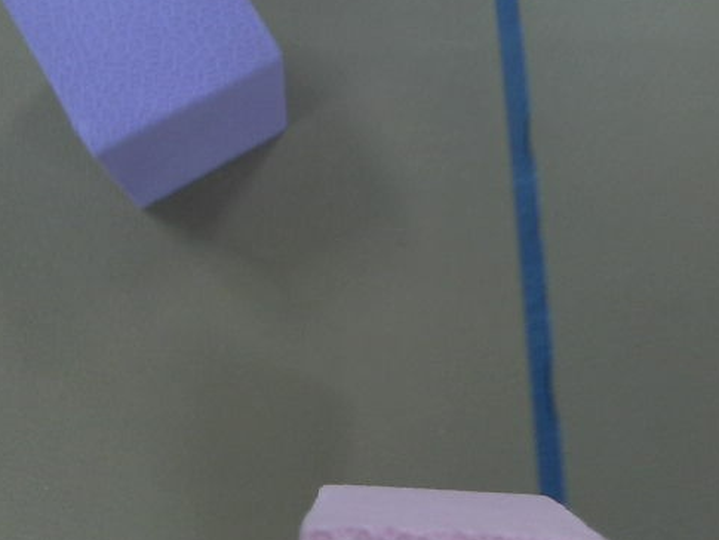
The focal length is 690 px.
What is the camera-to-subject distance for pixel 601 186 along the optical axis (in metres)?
0.287

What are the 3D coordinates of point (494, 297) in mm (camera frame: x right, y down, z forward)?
(55, 11, 277)

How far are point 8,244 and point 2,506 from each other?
0.094 meters

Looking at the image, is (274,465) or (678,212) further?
(678,212)

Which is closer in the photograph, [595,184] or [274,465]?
[274,465]

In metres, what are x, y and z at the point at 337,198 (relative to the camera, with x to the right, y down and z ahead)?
(-0.009, -0.029, 0.277)

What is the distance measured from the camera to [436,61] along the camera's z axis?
0.949ft

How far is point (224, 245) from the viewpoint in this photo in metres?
0.270

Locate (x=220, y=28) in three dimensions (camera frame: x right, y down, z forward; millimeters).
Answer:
(-42, -73, 209)

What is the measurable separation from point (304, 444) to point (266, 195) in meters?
0.097

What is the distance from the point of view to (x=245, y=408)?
263 mm

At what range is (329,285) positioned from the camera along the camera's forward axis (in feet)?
0.893

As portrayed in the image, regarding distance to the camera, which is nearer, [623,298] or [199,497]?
[199,497]

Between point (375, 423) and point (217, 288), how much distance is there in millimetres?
80

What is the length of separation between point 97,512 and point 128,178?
120mm

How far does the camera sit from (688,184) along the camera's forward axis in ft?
0.955

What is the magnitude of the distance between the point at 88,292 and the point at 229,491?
9.1 cm

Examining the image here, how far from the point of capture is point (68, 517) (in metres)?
0.253

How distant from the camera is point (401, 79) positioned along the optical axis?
28.7 centimetres

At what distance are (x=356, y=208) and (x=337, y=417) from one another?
0.270ft

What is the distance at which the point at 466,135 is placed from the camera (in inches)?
11.27
